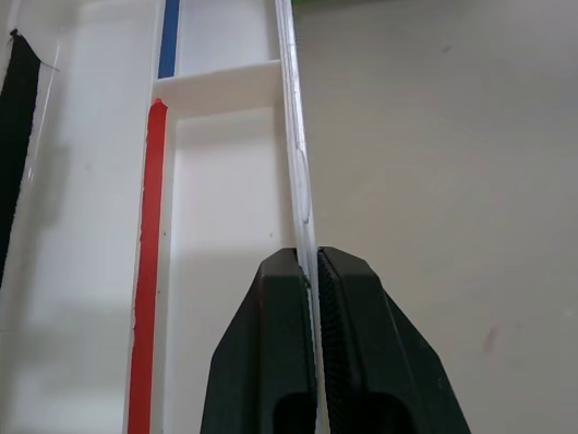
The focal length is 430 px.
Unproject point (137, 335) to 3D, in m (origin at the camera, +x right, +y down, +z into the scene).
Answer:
(-0.038, 0.030, 0.106)

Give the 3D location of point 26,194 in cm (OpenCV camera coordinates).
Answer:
(-8.7, -0.7, 14.0)

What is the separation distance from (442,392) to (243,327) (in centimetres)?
3.2

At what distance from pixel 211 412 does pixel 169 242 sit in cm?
7.4

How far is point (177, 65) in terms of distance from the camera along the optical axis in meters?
0.147

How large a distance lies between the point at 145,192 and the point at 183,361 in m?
0.049

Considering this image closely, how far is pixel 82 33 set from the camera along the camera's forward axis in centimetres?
16.4

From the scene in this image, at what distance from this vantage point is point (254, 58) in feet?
0.455

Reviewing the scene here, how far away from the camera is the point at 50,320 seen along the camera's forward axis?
0.375ft

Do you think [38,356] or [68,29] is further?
[68,29]

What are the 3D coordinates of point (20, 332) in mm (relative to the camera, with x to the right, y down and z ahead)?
(-73, 31, 114)

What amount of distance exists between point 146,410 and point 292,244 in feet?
0.181

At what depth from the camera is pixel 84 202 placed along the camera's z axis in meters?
0.133

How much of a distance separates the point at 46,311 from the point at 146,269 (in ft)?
0.098

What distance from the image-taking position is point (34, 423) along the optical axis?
0.111 meters

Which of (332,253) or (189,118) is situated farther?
(189,118)

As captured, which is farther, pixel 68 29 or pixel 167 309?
pixel 68 29

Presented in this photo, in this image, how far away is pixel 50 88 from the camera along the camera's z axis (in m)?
0.155

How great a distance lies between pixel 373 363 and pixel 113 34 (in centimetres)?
15.6

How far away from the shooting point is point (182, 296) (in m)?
0.118

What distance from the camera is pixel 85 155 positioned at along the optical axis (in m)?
0.139
